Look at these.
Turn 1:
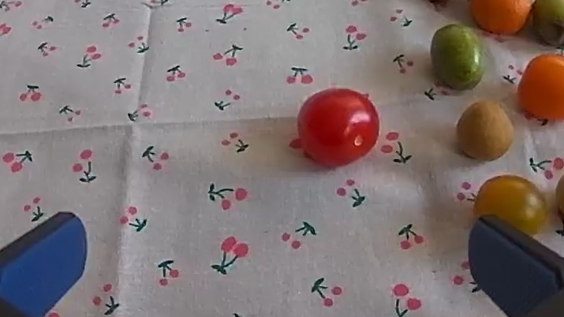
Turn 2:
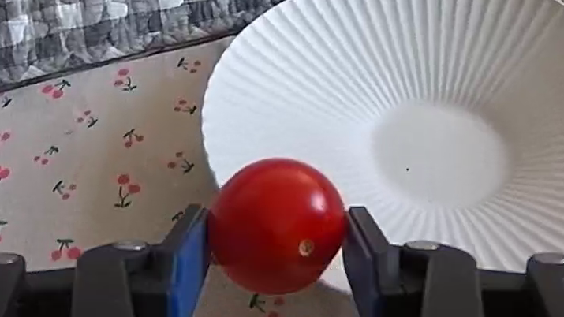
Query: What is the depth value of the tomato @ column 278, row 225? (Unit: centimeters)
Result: 13.4 cm
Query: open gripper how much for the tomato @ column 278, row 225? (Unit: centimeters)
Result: 3.2 cm
